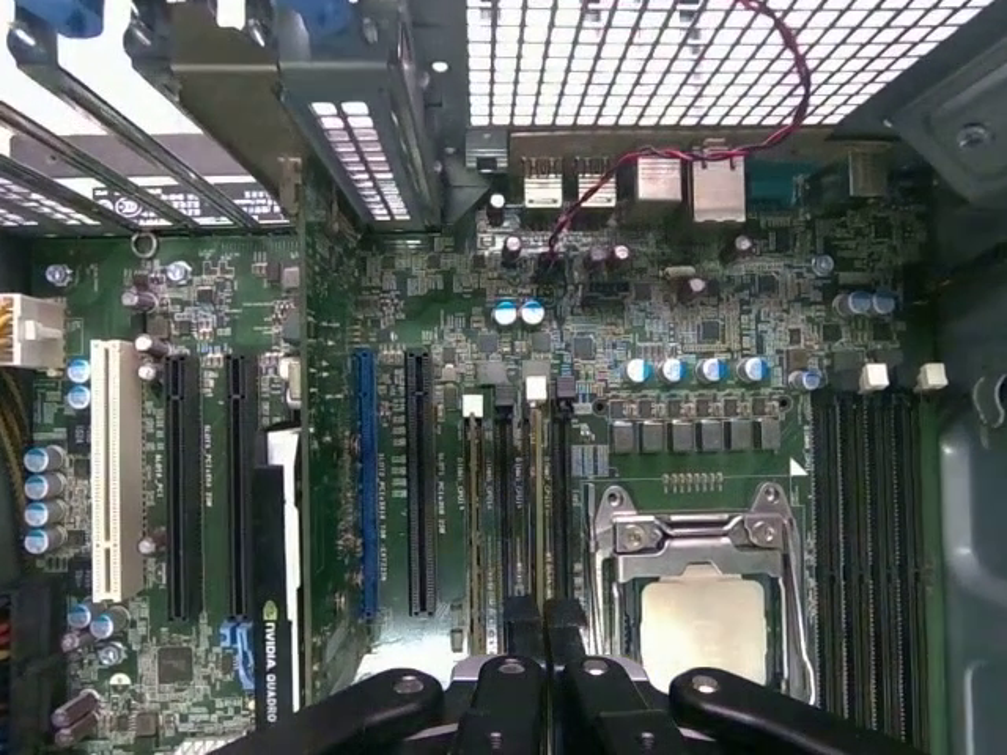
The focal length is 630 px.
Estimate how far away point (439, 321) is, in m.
0.221
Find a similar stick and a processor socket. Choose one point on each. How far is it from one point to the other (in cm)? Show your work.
Similar stick: at (477, 535), depth: about 21.7 cm
Processor socket: at (699, 615), depth: about 21.3 cm
Gap in the image plane: about 8.1 cm
Depth gap = 21.7 - 21.3 = 0.4 cm
Distance = sqrt(gap in the image plane^2 + depth gap^2) = sqrt(8.1^2 + 0.4^2) = 8.1 cm
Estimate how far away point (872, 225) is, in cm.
22.6
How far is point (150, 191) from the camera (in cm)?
17.9
